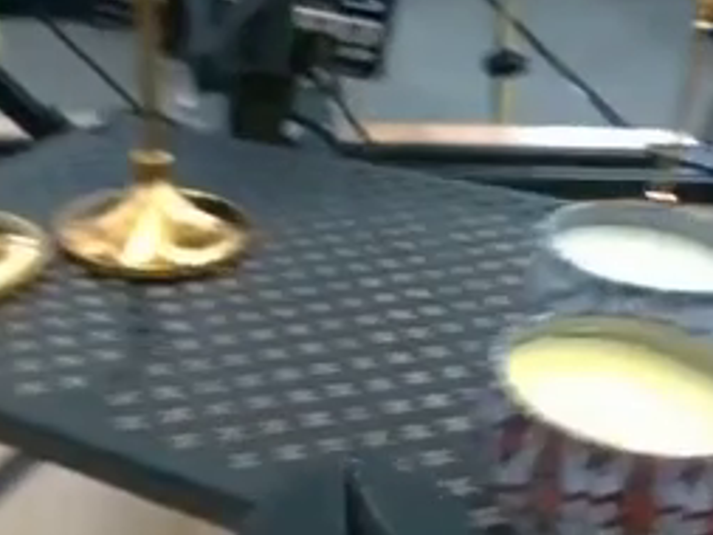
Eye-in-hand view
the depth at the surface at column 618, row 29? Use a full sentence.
Seen from the camera, the surface at column 618, row 29 lies at a depth of 509.6 centimeters.

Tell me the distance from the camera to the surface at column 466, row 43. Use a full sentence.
The surface at column 466, row 43 is at a depth of 383.3 centimeters.

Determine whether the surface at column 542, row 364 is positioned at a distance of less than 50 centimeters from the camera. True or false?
true

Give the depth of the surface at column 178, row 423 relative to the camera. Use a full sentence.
The surface at column 178, row 423 has a depth from the camera of 22.7 centimeters.

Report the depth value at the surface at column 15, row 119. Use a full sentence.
In this image, the depth of the surface at column 15, row 119 is roughly 67.2 centimeters.

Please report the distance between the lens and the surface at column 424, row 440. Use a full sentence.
The distance from the camera to the surface at column 424, row 440 is 23.0 centimeters.

